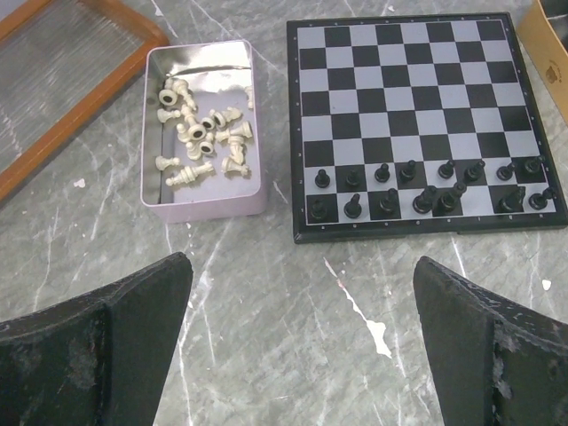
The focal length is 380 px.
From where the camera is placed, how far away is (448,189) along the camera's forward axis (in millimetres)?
384

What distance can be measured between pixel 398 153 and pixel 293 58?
17.4cm

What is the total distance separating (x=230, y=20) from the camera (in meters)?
0.505

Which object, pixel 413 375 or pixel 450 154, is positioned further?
pixel 450 154

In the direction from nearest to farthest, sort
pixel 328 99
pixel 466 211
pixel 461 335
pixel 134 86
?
pixel 461 335, pixel 466 211, pixel 328 99, pixel 134 86

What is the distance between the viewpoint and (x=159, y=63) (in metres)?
0.451

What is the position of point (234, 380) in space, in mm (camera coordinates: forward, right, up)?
(357, -45, -154)

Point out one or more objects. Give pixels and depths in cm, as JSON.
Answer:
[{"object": "pale metal tin", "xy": [199, 206], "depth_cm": 37.7}, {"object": "board", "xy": [424, 89], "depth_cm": 42.7}]

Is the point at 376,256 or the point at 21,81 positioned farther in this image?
the point at 21,81

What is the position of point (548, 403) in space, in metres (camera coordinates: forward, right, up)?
(0.060, 0.044, -0.032)

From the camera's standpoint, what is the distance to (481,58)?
0.436 metres

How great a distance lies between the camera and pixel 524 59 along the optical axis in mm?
433

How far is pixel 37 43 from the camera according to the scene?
511 millimetres

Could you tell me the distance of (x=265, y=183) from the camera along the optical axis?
40.5 cm

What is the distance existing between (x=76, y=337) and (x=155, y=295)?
0.038m

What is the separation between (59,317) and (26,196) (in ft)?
1.394

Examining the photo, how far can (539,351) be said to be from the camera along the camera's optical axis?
0.062 m
